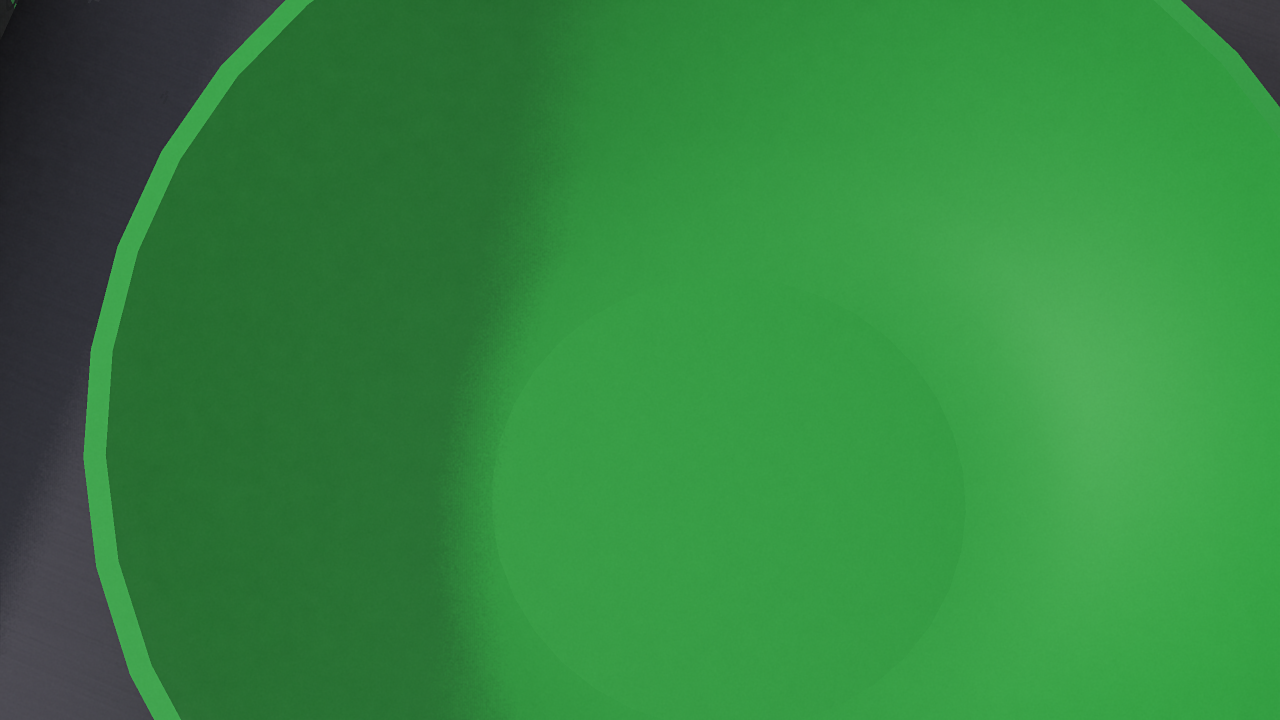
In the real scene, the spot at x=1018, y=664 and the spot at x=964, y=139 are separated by 8.3 cm, point to point.
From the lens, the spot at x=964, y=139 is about 37.6 cm away.
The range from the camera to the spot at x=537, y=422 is 37.3 cm.
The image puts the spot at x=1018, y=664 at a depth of 35.7 cm.
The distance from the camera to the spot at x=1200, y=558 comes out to 34.8 cm.
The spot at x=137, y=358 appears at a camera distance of 33.4 cm.
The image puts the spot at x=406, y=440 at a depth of 36.9 cm.
